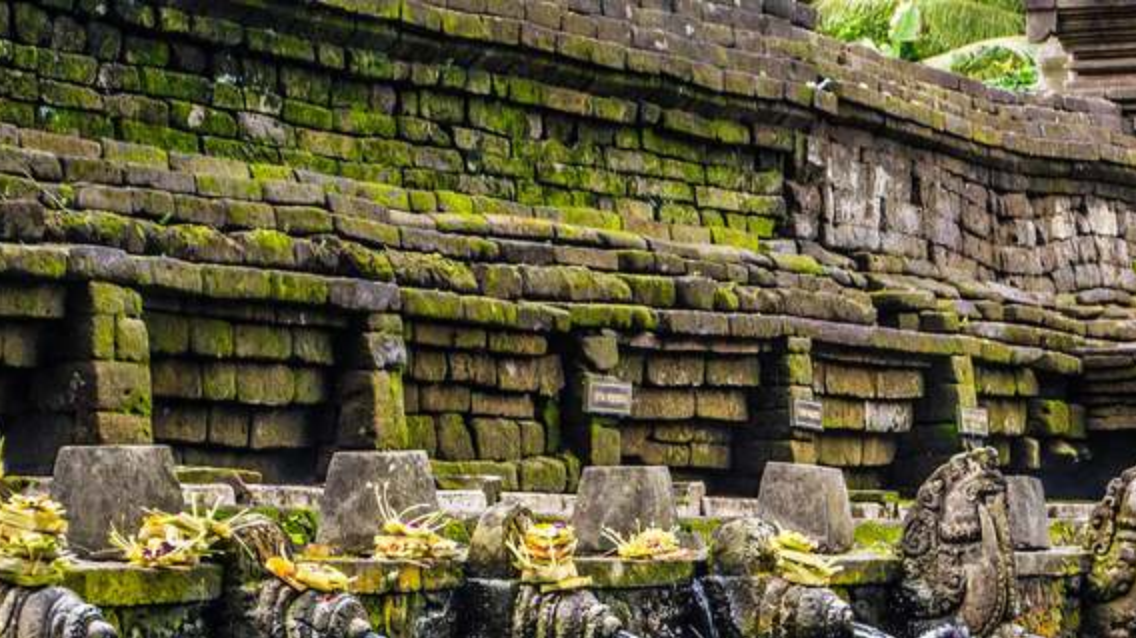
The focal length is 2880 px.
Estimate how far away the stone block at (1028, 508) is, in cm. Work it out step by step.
Opposite edges: (1023, 474), (1032, 550)
Physical size ~ 37.4 cm
Size in pixels = sqrt((1032 - 1023)**2 + (550 - 474)**2) = 77 px
Depth = focal length * physical size / size in pixels = 2880 * 37.4 / 77 = 1398.9 cm
